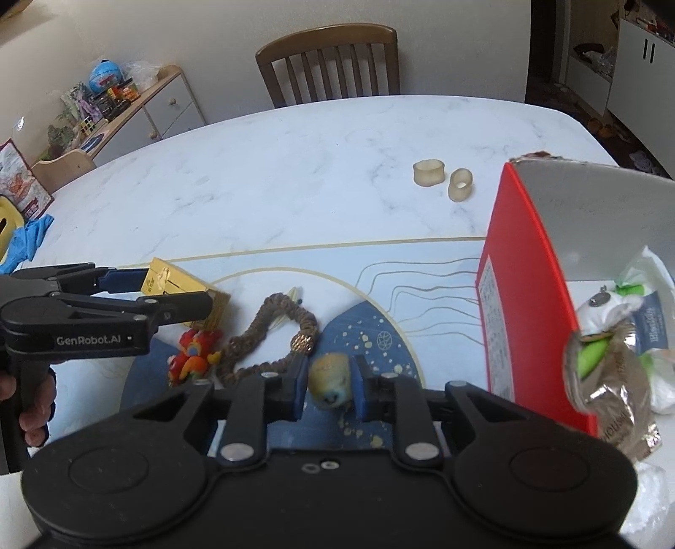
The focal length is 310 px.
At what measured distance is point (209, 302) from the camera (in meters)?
0.196

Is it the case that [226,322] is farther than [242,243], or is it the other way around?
[242,243]

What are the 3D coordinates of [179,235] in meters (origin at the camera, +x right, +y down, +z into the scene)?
(-0.166, -0.058, 0.317)

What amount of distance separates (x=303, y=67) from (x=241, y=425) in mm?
1118

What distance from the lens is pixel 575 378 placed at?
8.0 centimetres

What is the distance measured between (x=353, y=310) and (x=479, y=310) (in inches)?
3.62

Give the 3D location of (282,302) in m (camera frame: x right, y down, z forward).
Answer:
(-0.034, 0.010, 0.223)

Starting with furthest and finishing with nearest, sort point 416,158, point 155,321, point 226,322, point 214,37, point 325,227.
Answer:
1. point 214,37
2. point 416,158
3. point 325,227
4. point 226,322
5. point 155,321

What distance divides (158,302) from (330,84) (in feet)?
3.434

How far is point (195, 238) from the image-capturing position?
308 millimetres

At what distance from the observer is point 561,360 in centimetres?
8.6

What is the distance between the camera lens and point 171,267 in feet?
0.708

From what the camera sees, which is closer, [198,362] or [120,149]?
[198,362]

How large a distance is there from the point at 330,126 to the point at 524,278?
0.345 m

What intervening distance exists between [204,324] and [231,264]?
0.073 m

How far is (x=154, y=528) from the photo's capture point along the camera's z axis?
32 millimetres

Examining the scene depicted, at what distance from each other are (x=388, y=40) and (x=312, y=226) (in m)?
0.852

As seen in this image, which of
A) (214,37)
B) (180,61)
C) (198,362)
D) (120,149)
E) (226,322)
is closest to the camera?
(198,362)

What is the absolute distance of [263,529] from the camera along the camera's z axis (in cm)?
3.7

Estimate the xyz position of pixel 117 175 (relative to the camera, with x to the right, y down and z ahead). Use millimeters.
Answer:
(-409, -217, 475)

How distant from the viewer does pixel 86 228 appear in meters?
0.398

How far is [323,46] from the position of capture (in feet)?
2.584

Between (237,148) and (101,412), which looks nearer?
(101,412)
